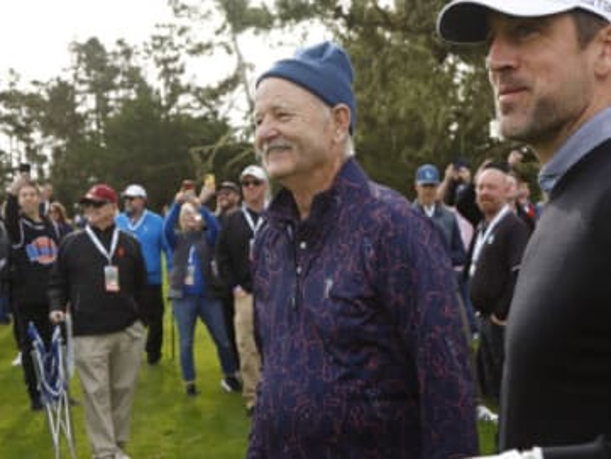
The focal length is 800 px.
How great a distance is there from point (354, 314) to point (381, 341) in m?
0.12

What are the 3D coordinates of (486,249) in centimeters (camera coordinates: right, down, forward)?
(144, 16, 654)

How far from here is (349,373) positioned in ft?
8.14

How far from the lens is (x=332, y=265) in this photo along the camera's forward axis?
2.56m

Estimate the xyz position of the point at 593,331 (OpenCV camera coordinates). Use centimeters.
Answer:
(49, 17, 141)

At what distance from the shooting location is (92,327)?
7226 mm

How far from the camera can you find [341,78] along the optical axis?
2.94m

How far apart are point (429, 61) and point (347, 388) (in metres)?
20.3

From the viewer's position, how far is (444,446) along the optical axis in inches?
94.7

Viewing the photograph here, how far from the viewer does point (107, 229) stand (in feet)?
25.1

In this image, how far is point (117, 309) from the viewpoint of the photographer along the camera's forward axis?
287 inches

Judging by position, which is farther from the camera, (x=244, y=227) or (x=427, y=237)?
(x=244, y=227)

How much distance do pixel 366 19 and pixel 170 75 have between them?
122ft

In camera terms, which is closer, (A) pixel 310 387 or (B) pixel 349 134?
(A) pixel 310 387

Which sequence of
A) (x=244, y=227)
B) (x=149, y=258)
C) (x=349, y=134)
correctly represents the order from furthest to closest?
1. (x=149, y=258)
2. (x=244, y=227)
3. (x=349, y=134)

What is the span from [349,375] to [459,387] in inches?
13.0

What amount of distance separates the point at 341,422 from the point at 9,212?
24.9 ft

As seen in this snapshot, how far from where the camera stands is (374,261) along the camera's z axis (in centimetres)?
251

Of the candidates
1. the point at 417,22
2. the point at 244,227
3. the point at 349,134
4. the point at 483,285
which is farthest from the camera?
the point at 417,22

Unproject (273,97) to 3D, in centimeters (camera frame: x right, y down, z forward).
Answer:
(-11, -46, 281)

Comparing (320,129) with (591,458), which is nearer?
(591,458)

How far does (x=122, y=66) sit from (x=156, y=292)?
6401 cm

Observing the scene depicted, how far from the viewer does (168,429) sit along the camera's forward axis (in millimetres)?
8698
